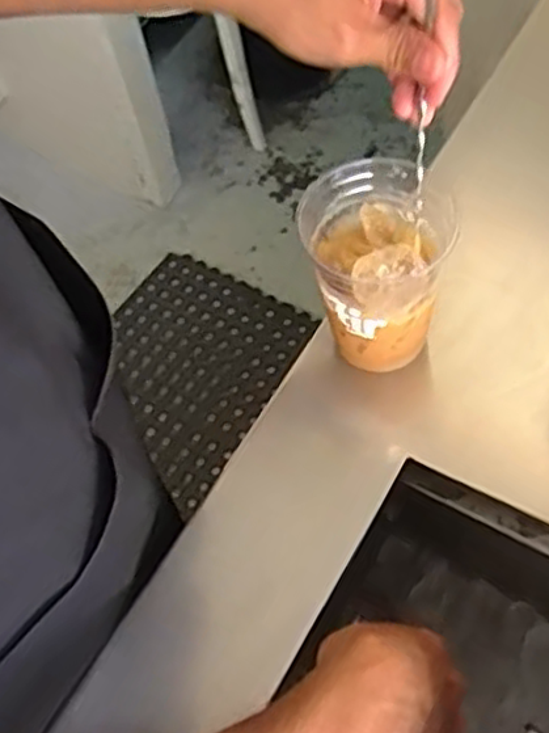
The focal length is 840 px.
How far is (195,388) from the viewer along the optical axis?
1515mm

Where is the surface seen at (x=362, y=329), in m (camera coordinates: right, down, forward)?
(0.055, -0.023, 0.514)

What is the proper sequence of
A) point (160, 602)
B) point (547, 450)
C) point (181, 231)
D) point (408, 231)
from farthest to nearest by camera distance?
point (181, 231) → point (160, 602) → point (547, 450) → point (408, 231)

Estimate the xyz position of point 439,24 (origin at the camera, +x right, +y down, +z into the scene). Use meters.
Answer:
(0.082, -0.170, 0.410)

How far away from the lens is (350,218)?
529 millimetres

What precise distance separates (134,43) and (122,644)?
112.0cm

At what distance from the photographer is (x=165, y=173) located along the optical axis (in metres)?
1.70

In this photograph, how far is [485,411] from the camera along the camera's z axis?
0.58m

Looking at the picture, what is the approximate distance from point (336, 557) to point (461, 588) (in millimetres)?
113

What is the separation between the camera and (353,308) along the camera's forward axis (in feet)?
1.65

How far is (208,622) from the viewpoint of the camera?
0.71m

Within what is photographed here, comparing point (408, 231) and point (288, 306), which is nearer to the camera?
point (408, 231)

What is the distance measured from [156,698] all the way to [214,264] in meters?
1.10

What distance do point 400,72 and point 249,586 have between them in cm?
45.1

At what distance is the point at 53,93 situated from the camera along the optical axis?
5.115 feet

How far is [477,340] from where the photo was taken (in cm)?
56.8

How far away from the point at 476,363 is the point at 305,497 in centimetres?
23.3

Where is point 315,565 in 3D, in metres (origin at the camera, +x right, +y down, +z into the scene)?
(0.036, 0.172, 0.721)

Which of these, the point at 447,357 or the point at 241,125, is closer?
the point at 447,357

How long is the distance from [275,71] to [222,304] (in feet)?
2.15

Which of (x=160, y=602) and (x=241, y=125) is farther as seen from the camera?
(x=241, y=125)

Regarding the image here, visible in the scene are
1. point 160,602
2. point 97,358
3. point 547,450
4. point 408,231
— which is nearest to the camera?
point 97,358

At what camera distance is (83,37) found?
4.690 ft
